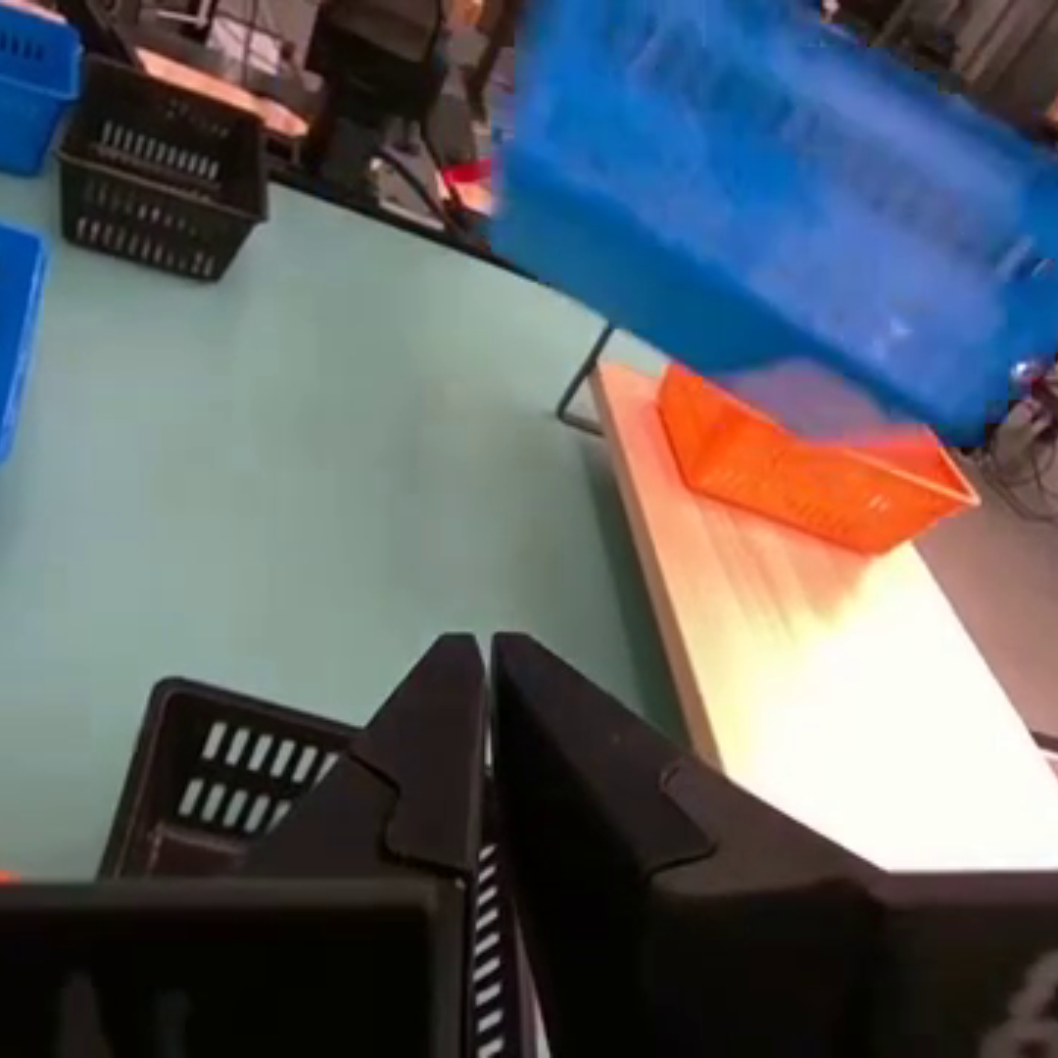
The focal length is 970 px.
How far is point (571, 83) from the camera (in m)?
0.22
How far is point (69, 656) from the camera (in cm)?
32.0
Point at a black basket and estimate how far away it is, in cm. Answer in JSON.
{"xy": [163, 148], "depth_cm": 60.9}
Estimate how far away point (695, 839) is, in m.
0.06
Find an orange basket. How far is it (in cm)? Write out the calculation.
Pixel: (862, 495)
Edges: (667, 432), (959, 509)
Size in pixels = sqrt((959 - 667)^2 + (509 - 432)^2) = 302 px
Real size ≈ 15.0 cm
Depth = focal length * real size / size in pixels = 970 * 15.0 / 302 = 48.2 cm
